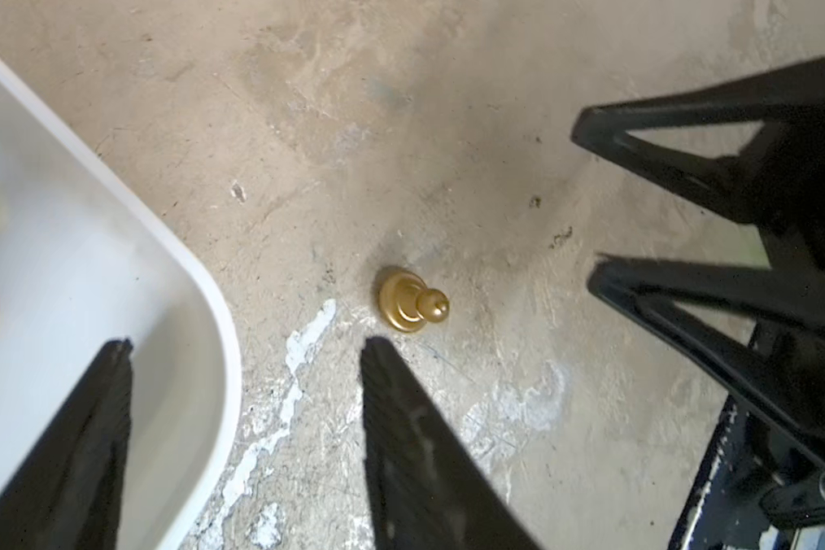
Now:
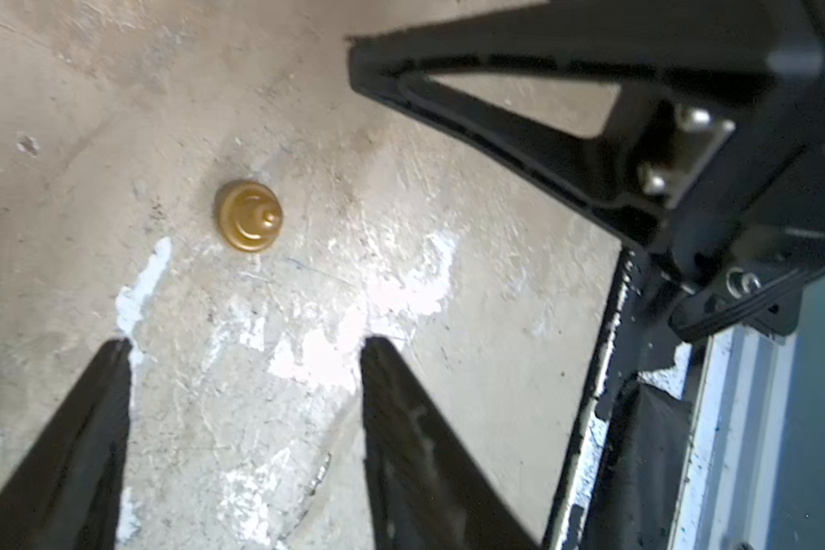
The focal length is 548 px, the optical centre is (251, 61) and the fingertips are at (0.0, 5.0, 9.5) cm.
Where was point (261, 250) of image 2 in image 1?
[408, 333]
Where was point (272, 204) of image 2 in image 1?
[427, 295]
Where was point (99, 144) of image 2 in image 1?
[291, 206]
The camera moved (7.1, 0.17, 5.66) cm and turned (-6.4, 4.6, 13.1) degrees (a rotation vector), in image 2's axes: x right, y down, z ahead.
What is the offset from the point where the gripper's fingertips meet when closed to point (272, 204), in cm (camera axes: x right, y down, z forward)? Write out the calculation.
In image 1: (427, 295)
Lens distortion: small
Corrected for the turn = (427, 295) rotated by (6.4, -4.6, -13.1) degrees = (413, 184)
Parallax in x = 413 - 272 = 141 px
Pixels from centre = 413 - 251 = 162 px
Depth = (focal length · move right - pixels from centre · move ahead) / parallax = (548 · 7.1 - 162 · 5.66) / 141 = (3890.8 - 916.92) / 141 = 2973.88 / 141 = 21.1 cm
Right of the camera ≈ 0.8 cm
Down from the camera ≈ 5.1 cm
From the fingertips = (right, down, depth) - fingertips = (0.8, 5.1, 21.1) - (0.0, 5.0, 9.5) = (0.8, 0.1, 11.6) cm
Between the fingers? no
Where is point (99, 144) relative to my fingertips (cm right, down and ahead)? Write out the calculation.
In image 1: (291, 206)
Lens distortion: small
Corrected for the turn = (291, 206) rotated by (6.4, -4.6, -13.1) degrees = (271, 135)
Parallax in x = 271 - 99 = 172 px
Pixels from centre = 271 - 251 = 20 px
Depth = (focal length · move right - pixels from centre · move ahead) / parallax = (548 · 7.1 - 20 · 5.66) / 172 = (3890.8 - 113.2) / 172 = 3777.6 / 172 = 22.0 cm
Right of the camera ≈ -6.1 cm
Down from the camera ≈ 3.1 cm
From the fingertips = (right, down, depth) - fingertips = (-6.1, 3.1, 22.0) - (0.0, 5.0, 9.5) = (-6.1, -1.9, 12.5) cm
Between the fingers? no
